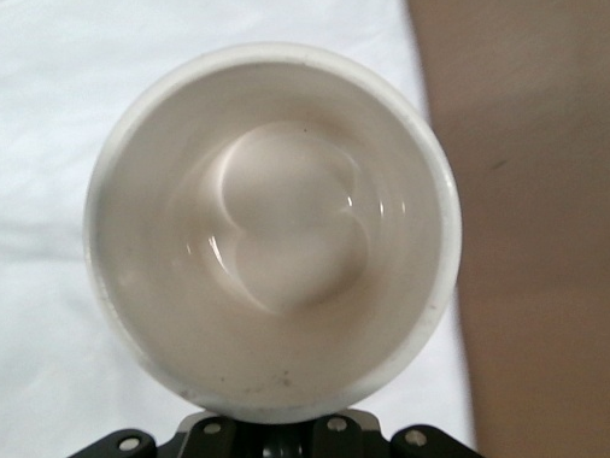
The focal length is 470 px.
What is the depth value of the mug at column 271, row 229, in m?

approximately 0.182 metres

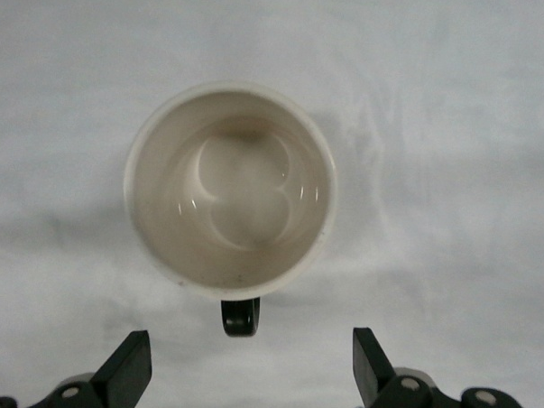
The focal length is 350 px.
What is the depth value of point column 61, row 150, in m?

approximately 0.232 metres

